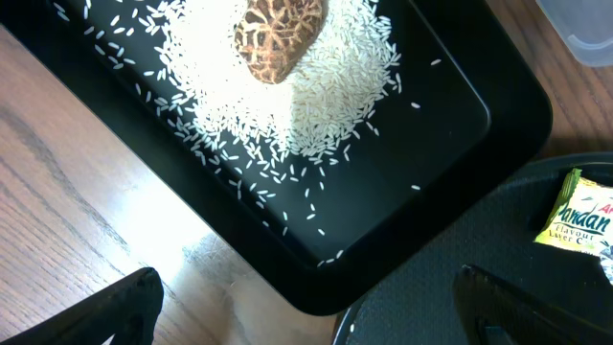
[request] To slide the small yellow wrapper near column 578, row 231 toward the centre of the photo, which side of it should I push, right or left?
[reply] Right
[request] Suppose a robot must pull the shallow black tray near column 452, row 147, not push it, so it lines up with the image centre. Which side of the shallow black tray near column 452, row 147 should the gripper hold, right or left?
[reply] Left
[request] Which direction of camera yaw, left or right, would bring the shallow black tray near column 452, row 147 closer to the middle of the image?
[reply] Right
